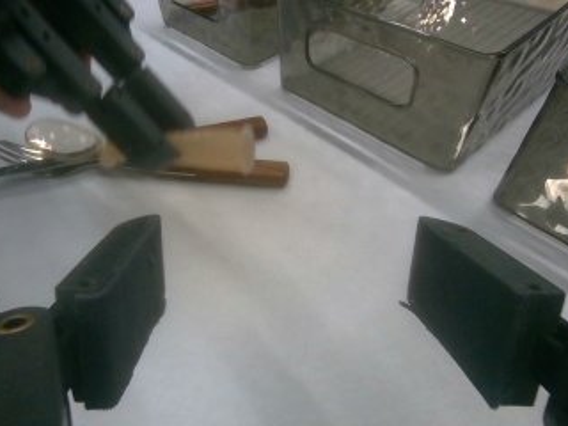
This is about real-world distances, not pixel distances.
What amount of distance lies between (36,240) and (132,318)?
18.1 cm

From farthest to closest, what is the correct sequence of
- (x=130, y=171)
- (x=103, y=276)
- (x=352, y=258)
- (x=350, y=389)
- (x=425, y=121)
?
1. (x=130, y=171)
2. (x=425, y=121)
3. (x=352, y=258)
4. (x=350, y=389)
5. (x=103, y=276)

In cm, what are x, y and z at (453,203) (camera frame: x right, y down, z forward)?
(9.6, -0.6, 22.8)

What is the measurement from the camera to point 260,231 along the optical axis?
21.8 cm

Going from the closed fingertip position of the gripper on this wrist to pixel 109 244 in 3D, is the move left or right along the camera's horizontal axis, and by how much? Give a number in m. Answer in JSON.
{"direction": "left", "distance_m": 0.037}

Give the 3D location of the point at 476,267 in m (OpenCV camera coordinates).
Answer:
(0.039, 0.011, 0.081)

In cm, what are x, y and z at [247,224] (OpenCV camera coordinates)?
(-2.1, 0.7, 22.1)

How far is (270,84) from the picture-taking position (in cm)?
31.6

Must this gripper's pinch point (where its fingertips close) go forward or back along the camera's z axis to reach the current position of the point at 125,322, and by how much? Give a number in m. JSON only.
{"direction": "back", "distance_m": 0.040}

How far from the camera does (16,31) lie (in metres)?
0.133

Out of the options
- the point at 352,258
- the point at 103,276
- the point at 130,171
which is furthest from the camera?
the point at 130,171

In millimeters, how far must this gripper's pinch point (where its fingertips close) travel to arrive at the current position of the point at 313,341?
83

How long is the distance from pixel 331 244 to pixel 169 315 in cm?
9.2

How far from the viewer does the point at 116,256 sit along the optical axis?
0.075m

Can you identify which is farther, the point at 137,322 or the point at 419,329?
the point at 419,329

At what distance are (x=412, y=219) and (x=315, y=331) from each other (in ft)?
0.286

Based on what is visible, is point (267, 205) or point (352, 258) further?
point (267, 205)

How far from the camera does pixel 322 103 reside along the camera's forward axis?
0.284 metres

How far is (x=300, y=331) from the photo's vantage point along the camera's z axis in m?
0.179

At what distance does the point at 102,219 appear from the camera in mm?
225

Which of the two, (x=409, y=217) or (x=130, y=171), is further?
(x=130, y=171)

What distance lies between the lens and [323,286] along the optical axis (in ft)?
0.638

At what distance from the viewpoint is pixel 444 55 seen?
0.645 feet

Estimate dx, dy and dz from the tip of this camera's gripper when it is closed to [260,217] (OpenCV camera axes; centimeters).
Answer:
(-1.3, -0.4, 11.1)

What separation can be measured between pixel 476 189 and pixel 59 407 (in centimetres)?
23.9

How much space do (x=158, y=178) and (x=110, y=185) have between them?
0.105 ft

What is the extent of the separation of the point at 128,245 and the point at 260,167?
0.161 m
